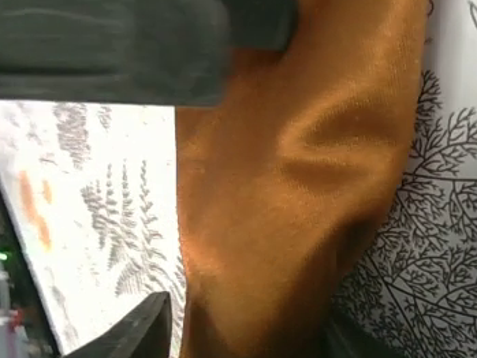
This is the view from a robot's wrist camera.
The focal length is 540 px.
1. Sighting down the gripper, is the cloth at 290,167 within 30 mm of that line?
No.
2. Give the depth of the cloth at 290,167 relative to the camera. Measure in millimeters. Just the number.
114
